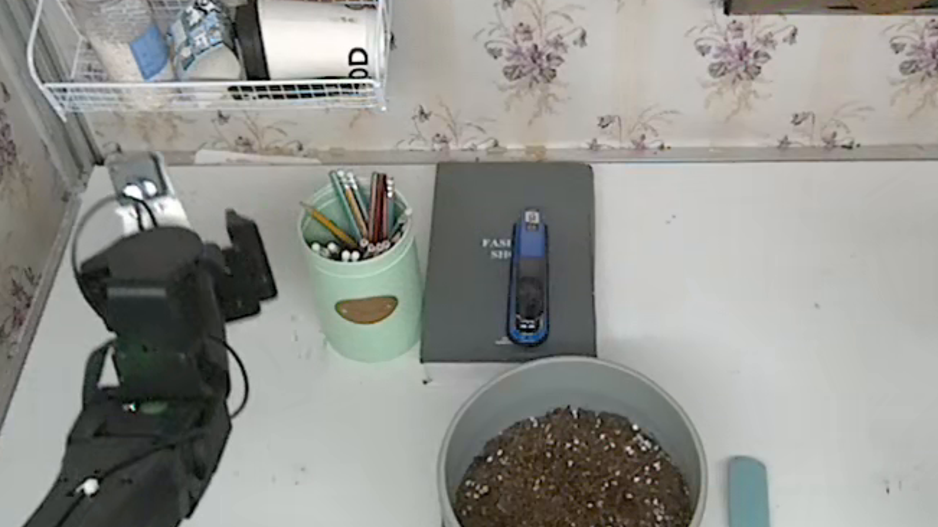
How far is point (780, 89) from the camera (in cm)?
121.7
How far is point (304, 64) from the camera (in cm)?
94.7
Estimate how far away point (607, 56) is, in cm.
118.2
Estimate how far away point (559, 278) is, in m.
1.069
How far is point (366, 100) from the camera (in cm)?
97.2
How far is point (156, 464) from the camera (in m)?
0.592
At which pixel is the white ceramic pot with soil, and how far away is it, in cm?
(571, 488), 85.3 cm
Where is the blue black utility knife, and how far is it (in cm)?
(529, 238), 105.8 cm
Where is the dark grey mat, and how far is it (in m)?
(471, 205), 1.123 m
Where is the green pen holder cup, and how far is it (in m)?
(365, 265), 0.929 m
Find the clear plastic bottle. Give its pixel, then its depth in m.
(110, 16), 0.926 m
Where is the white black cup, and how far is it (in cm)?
(275, 39), 94.4 cm
